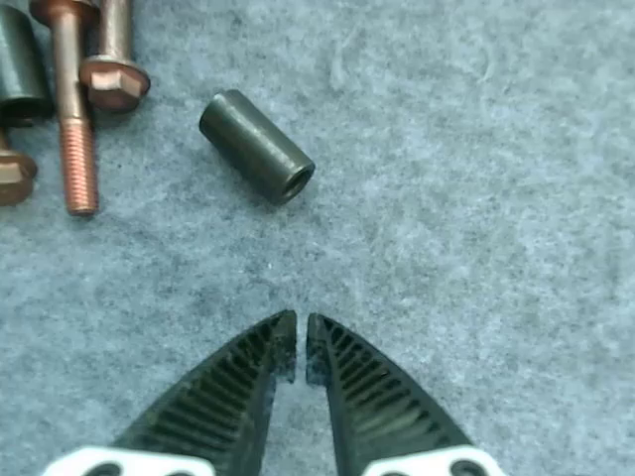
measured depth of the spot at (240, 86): 14.9 cm
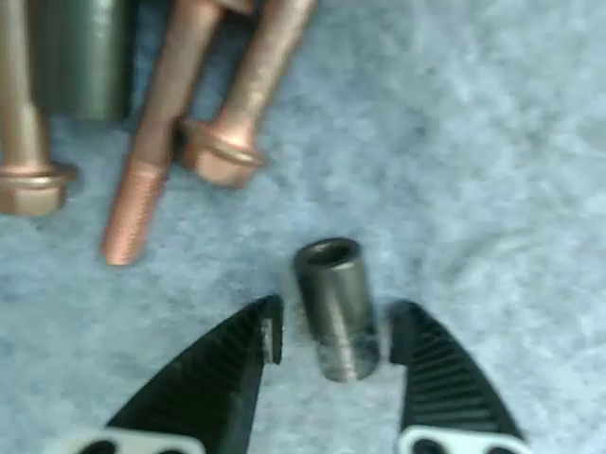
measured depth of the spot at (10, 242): 11.3 cm
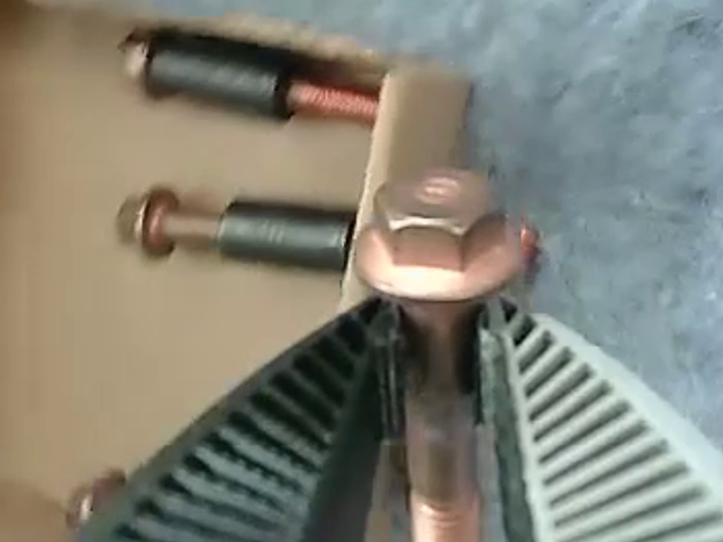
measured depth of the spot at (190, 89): 23.3 cm
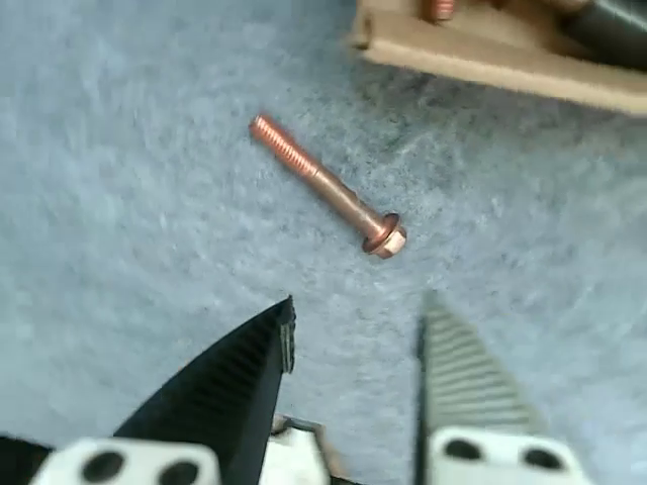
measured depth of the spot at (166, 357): 24.6 cm
